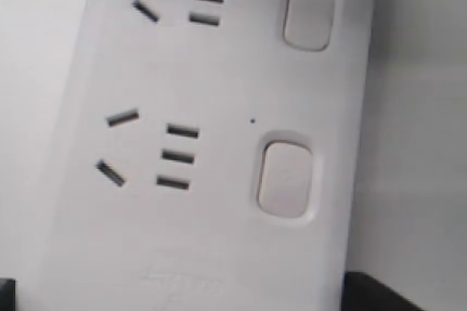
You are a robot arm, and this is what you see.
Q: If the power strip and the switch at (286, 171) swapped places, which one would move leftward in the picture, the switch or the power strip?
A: the switch
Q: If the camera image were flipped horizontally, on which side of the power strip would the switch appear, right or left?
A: left
